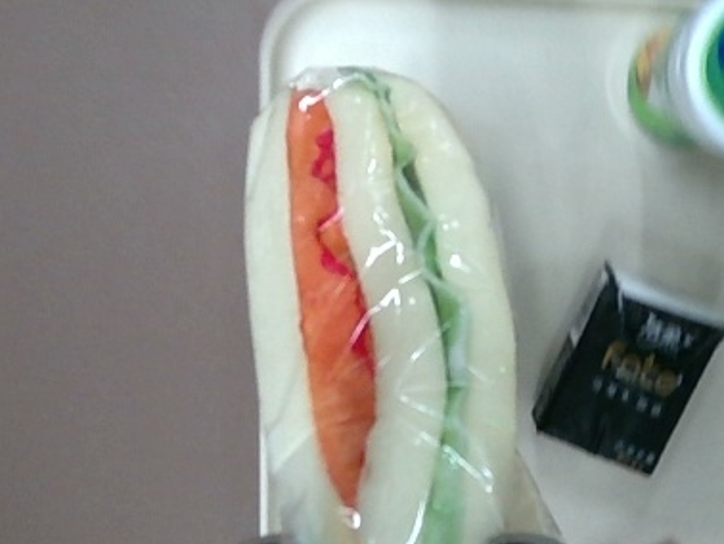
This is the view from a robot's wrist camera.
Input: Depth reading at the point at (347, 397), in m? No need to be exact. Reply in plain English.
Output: Approximately 0.14 m.
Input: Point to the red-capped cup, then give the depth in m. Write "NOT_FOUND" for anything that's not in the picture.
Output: NOT_FOUND
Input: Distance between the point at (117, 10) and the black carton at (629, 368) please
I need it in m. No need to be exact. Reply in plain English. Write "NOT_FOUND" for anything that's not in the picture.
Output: It comes to 0.25 m.
